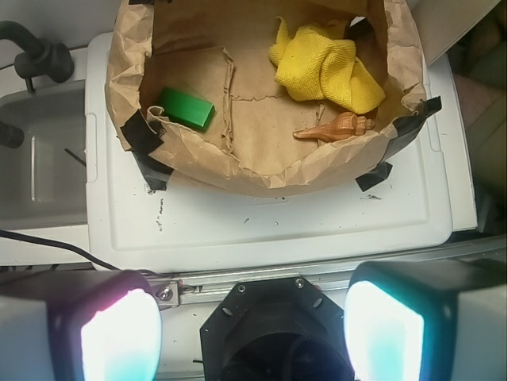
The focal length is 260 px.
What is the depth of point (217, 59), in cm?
30.4
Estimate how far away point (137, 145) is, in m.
0.183
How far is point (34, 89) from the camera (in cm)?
32.5
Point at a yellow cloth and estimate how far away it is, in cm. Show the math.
Location: (320, 67)
Endpoints: (269, 51), (369, 74)
Apparent span = √((369 − 269)² + (74 − 51)²) = 103 px
Physical span ≈ 11.3 cm
Distance = focal length × physical span / apparent span = 260 × 11.3 / 103 = 28.5 cm
